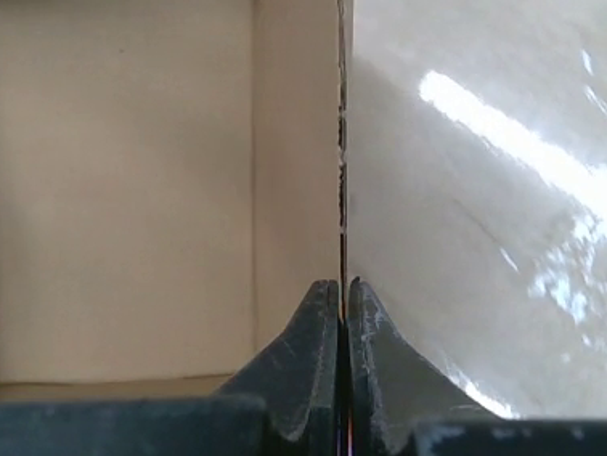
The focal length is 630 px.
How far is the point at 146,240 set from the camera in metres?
0.304

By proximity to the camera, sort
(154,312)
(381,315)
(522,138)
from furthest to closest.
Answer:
(154,312)
(522,138)
(381,315)

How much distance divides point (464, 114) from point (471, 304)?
0.091 m

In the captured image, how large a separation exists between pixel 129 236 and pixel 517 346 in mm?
193

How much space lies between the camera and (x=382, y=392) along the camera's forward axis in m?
0.079

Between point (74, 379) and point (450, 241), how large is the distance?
0.632ft

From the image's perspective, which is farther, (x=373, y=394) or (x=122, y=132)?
(x=122, y=132)

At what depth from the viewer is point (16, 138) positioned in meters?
0.287

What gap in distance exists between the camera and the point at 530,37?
0.285m

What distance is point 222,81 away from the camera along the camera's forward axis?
0.290m

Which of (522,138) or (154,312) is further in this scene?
(154,312)

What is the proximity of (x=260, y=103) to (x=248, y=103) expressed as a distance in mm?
10

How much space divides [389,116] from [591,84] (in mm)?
95

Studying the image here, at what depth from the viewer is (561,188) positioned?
0.289 metres

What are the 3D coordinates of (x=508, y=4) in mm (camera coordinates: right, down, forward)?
(95, -105, 285)

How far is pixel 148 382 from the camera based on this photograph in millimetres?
317

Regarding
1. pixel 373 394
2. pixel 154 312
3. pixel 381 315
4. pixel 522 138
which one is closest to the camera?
pixel 373 394

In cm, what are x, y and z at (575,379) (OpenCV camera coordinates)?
(13.1, 7.3, 29.6)

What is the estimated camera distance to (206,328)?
0.316 metres

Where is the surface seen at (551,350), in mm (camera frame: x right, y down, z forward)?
(120, 59, 298)

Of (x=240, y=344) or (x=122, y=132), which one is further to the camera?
(x=240, y=344)

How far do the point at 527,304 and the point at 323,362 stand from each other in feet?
0.758

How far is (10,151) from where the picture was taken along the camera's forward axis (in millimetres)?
288
